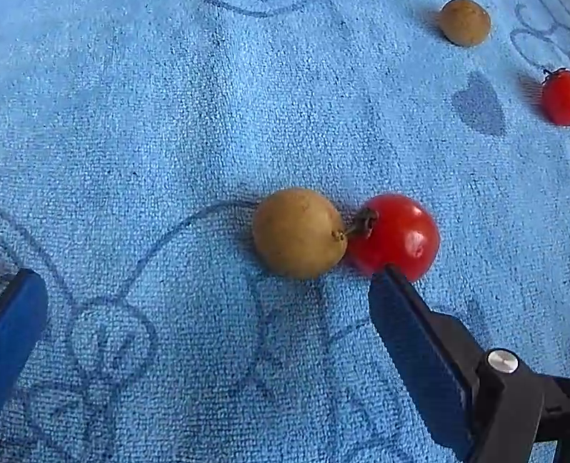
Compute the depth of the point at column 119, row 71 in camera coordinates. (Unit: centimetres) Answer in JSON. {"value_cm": 15.3}
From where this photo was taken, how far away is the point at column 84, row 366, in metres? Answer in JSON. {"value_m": 0.113}
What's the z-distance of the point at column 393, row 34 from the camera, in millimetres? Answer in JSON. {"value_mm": 191}
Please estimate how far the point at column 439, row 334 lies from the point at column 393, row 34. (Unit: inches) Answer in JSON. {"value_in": 6.0}
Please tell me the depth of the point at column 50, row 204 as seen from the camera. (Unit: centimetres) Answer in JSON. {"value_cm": 13.0}
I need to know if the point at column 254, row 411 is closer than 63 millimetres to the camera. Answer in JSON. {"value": false}
